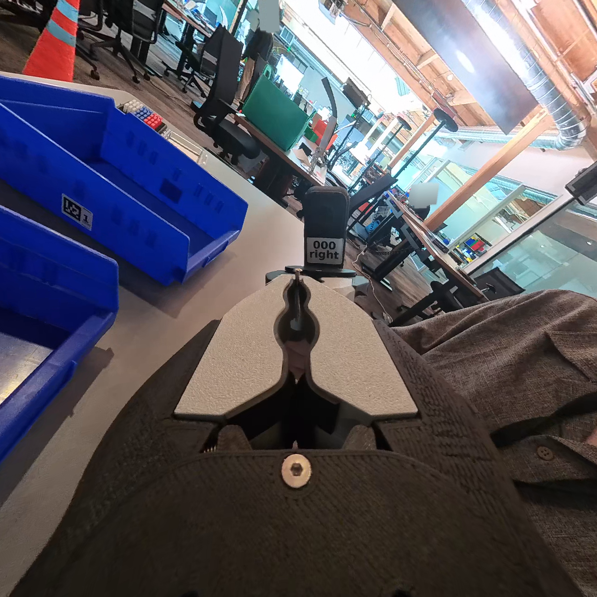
What's the depth of the orange traffic cone located at <55, 42> in this frame? Roughly is fine. Say it as you would aloud. Answer: one hundred thirty-seven centimetres
How long would a straight line from the green box located at <274, 113> to the orange traffic cone located at <55, 42> be? Roughly is fine. Say it as you would aloud. Answer: one hundred twenty-two centimetres
I'd like the distance from the camera to the thin metal nail located at <297, 274>. Roughly is fine. Say it as you would aloud. Answer: thirteen centimetres
Give me the depth of the green box located at <274, 113>. Roughly is fine. Say it as you would aloud. Answer: one hundred seventy-one centimetres
nearer the camera? the spot at pixel <561, 452> or the spot at pixel <349, 261> Answer: the spot at pixel <561, 452>
